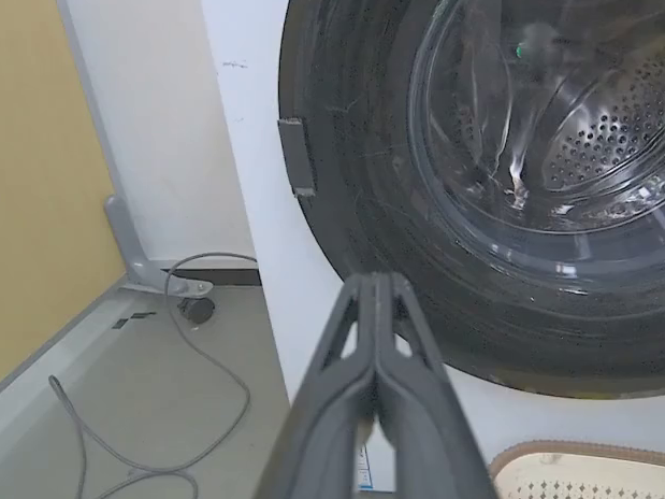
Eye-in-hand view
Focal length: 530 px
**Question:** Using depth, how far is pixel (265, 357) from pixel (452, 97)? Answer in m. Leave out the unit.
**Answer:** 0.664

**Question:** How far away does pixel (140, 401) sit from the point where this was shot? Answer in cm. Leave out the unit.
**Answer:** 92.8

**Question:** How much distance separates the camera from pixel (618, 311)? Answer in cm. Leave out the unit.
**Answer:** 43.4

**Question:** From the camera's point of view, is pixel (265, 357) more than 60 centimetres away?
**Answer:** yep

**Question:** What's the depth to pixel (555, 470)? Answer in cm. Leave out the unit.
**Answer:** 51.5

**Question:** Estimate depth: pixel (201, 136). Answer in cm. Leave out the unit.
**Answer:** 107.4

